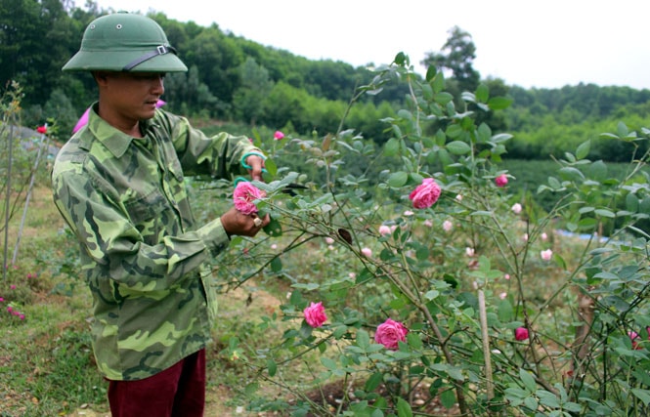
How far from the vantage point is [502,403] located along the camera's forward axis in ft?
4.58

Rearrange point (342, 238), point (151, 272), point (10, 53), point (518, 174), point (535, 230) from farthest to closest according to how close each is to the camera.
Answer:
point (518, 174), point (10, 53), point (535, 230), point (342, 238), point (151, 272)

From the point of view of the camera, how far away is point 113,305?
1547 mm

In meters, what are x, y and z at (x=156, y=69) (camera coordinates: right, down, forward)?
(-0.45, -0.37, 1.42)

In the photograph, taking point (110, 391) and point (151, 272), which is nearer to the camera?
point (151, 272)

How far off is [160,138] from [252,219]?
1.67ft

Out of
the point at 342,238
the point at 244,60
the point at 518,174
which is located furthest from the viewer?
the point at 518,174

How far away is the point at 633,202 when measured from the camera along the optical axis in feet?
5.41

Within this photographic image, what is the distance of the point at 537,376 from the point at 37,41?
11.8ft

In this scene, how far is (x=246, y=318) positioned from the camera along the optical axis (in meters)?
3.47

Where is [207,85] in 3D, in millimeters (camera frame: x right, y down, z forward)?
(-2152, -2260, 9703)

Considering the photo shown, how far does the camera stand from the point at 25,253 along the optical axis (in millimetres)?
3969

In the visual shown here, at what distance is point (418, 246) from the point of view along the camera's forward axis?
5.81 feet

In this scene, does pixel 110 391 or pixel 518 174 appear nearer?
pixel 110 391

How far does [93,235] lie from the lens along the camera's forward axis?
4.38 ft

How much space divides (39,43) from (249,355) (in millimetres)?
2497

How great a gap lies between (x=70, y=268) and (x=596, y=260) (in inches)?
103

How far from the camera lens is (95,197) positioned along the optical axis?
1369 millimetres

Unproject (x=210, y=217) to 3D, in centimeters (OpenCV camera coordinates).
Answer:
(-115, 9, 530)

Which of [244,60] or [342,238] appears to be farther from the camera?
[244,60]

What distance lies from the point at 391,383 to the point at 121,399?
1.38 m

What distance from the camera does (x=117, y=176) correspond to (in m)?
1.49

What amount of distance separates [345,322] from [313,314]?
11 cm
